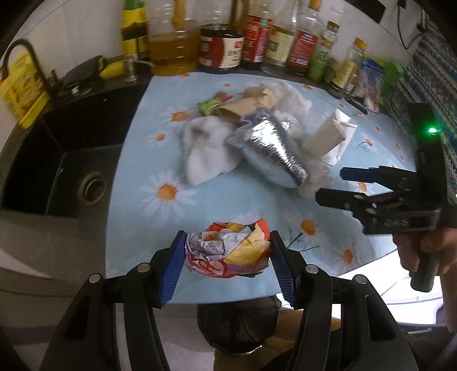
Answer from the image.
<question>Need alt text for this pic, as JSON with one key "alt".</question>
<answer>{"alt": "Two black robot grippers over a kitchen counter with a blue floral cover, crumpled trash and a row of bottles and jars"}</answer>
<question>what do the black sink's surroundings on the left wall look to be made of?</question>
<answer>patterned tiles</answer>
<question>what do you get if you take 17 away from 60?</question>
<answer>43</answer>
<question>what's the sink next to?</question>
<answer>The sink is next to the counter with the blue daisy-print cover.</answer>
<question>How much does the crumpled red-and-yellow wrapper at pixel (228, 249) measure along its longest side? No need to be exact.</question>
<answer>53 mm end to end.</answer>
